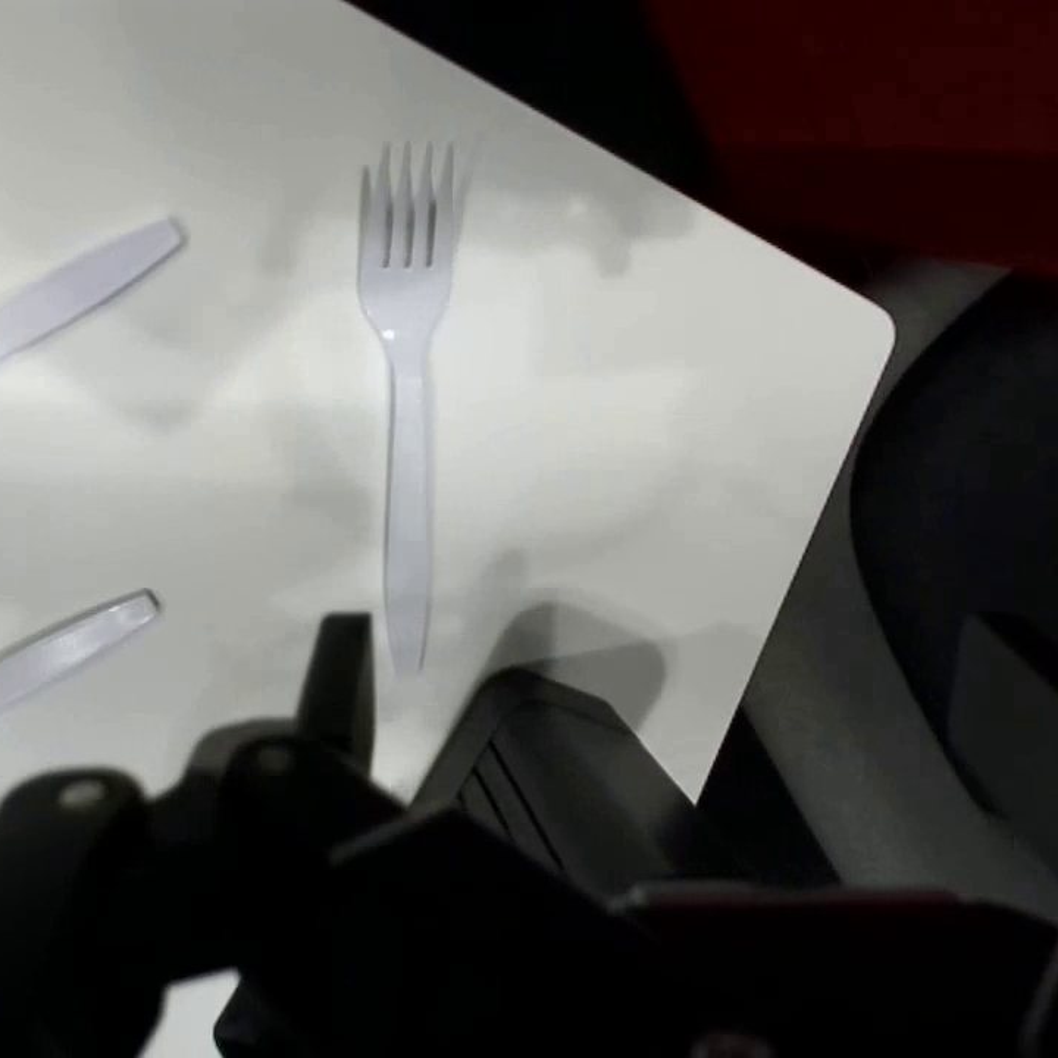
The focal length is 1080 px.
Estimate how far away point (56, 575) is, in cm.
30.2
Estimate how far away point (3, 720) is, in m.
0.314
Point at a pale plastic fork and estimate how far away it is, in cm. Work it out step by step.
Location: (407, 225)
Edge pixels: (393, 658), (411, 173)
Apparent span = sqrt((411 - 393)^2 + (658 - 173)^2) = 485 px
Real span ≈ 14.5 cm
Distance = focal length * real span / apparent span = 1080 * 14.5 / 485 = 32.3 cm
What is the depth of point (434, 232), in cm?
29.7
